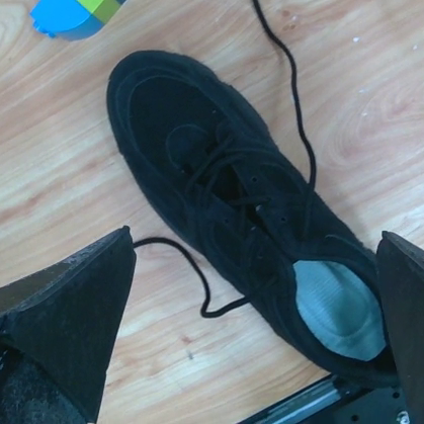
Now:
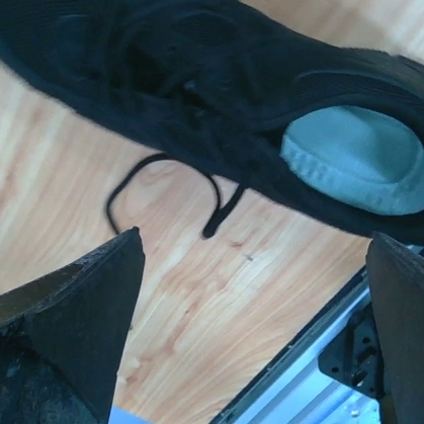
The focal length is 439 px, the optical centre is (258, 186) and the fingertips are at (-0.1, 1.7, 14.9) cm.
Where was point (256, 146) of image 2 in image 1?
[285, 267]
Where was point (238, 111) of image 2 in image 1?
[284, 239]
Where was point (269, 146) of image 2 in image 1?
[292, 270]
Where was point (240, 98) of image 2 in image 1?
[289, 232]
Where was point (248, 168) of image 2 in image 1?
[267, 279]
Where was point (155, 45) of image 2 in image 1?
[244, 172]
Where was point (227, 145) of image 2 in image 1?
[260, 257]
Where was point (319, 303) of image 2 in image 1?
[228, 421]
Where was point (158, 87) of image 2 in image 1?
[232, 198]
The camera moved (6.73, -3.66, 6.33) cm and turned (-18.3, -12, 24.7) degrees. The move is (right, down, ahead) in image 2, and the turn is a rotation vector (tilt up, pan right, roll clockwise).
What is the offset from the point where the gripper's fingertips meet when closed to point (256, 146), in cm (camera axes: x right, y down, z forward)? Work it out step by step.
Match in image 1: (285, 267)
Lens distortion: small
With the camera's turn undone = (285, 267) rotated by (18.3, 12, -24.7) degrees = (380, 90)
Parallax in x = 380 - 256 = 124 px
Pixels from centre = 380 - 258 = 122 px
Depth = (focal length * move right - pixels from centre * move ahead) / parallax = (439 * 6.73 - 122 * 6.33) / 124 = (2954.47 - 772.26) / 124 = 2182.21 / 124 = 17.6 cm
Right of the camera = (x - centre x) * depth / focal length = (256 - 258) * 17.6 / 439 = -0.1 cm
Down from the camera = (y - centre y) * depth / focal length = (146 - 186) * 17.6 / 439 = -1.6 cm
Offset = (right, down, depth) - fingertips = (-0.1, -1.6, 17.6) - (-0.1, 1.7, 14.9) = (0.0, -3.3, 2.7) cm
Between the fingers? no
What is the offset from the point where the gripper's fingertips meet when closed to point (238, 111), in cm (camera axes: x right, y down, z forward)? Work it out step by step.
Match in image 1: (284, 239)
Lens distortion: small
With the camera's turn undone = (284, 239) rotated by (18.3, 12, -24.7) degrees = (368, 63)
Parallax in x = 368 - 238 = 130 px
Pixels from centre = 368 - 258 = 110 px
Depth = (focal length * move right - pixels from centre * move ahead) / parallax = (439 * 6.73 - 110 * 6.33) / 130 = (2954.47 - 696.3) / 130 = 2258.17 / 130 = 17.4 cm
Right of the camera = (x - centre x) * depth / focal length = (238 - 258) * 17.4 / 439 = -0.8 cm
Down from the camera = (y - centre y) * depth / focal length = (111 - 186) * 17.4 / 439 = -3.0 cm
Offset = (right, down, depth) - fingertips = (-0.8, -3.0, 17.4) - (-0.1, 1.7, 14.9) = (-0.7, -4.7, 2.5) cm
Between the fingers? no
